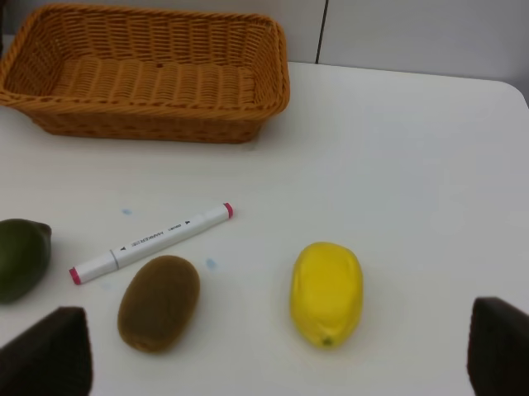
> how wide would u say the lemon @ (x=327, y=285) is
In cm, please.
5.5 cm.
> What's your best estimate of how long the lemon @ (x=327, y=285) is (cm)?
8.7 cm.
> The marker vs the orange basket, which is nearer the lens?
The marker.
